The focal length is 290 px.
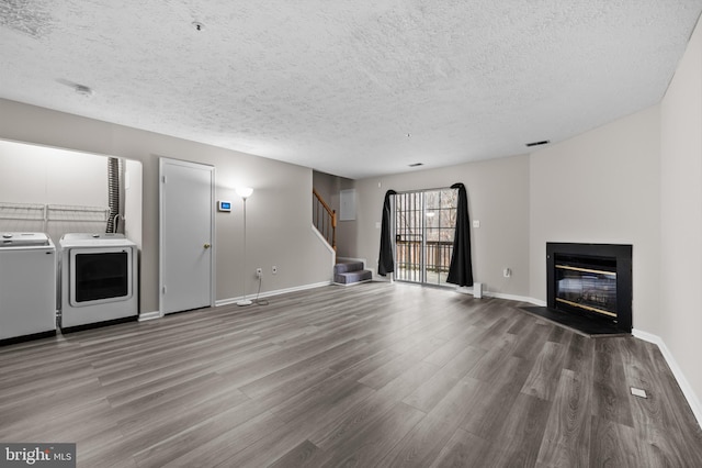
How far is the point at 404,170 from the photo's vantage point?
651 centimetres

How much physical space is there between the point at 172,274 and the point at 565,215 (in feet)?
19.5

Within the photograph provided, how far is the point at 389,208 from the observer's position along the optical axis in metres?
6.97

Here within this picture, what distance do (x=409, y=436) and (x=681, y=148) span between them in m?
3.18

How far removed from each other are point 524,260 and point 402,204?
2.87m

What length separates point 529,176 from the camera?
504 cm

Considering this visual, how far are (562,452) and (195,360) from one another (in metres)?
2.81

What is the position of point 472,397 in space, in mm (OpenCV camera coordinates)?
(875, 1176, 2082)

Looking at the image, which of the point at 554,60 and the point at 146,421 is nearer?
the point at 146,421

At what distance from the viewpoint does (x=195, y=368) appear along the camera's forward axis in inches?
99.1

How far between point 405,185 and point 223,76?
4.76 metres

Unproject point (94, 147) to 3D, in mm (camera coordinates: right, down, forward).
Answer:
(-3196, -1074, 3600)

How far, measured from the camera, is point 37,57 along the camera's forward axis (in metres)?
2.34

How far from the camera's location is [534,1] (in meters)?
1.74

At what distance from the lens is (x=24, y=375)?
2.38 metres

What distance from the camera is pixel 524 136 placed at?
417cm

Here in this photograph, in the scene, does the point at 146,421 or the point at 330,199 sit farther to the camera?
the point at 330,199

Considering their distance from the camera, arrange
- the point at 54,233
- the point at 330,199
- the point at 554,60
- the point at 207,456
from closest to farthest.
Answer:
the point at 207,456 → the point at 554,60 → the point at 54,233 → the point at 330,199

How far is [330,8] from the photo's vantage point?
5.94 ft

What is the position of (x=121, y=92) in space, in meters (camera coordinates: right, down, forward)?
(-2.32, -1.42, 2.91)

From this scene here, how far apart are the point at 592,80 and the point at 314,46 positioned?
254cm

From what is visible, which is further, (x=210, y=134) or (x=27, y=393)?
(x=210, y=134)

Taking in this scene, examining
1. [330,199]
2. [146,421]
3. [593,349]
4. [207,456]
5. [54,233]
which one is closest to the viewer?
[207,456]
